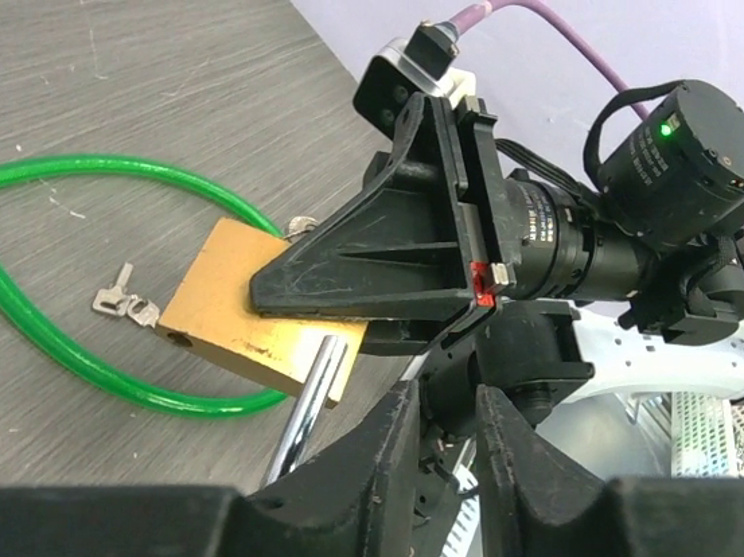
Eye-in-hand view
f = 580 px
How far left or right of the fingertips is the silver key at (112,302) in inches?
8.1 inches to the left
Report the distance the silver key at (112,302) lies ahead of the fingertips along the gripper's heading. Report lengths in inches.
6.1 inches
